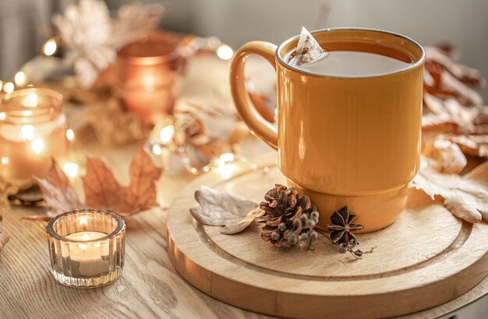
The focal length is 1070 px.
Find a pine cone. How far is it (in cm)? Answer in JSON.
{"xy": [288, 218], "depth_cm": 70.8}
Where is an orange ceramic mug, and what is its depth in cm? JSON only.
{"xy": [343, 125], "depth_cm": 69.0}
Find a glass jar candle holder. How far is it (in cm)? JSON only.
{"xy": [150, 75], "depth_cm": 96.5}
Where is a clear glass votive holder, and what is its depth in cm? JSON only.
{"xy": [86, 247], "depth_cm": 70.5}
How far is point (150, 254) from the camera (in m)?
0.75
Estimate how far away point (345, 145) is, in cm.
69.5
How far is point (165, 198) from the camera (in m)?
0.84
